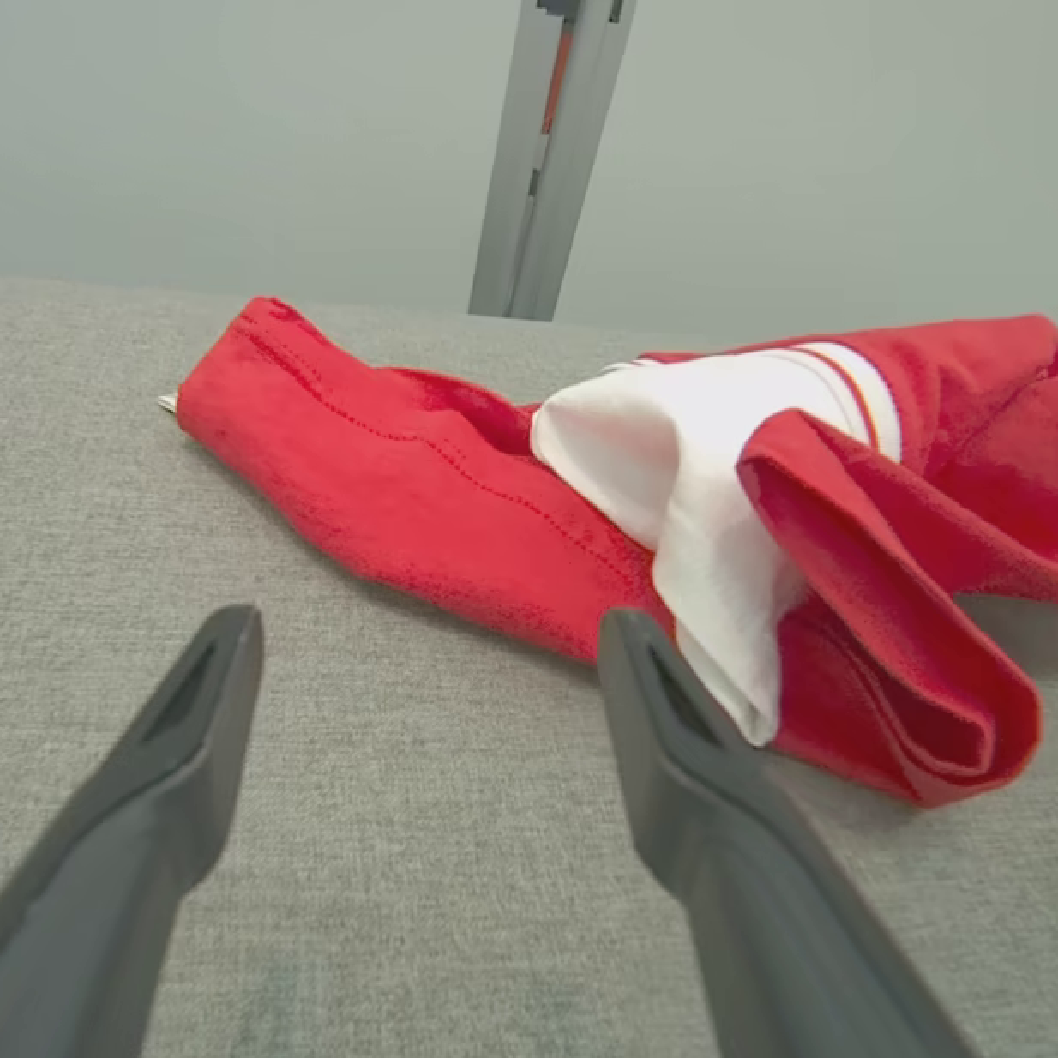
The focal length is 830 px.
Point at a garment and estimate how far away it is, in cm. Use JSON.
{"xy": [782, 491], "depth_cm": 17.0}
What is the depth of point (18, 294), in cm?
34.5
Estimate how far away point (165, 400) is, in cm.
28.4
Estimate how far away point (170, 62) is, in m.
0.551
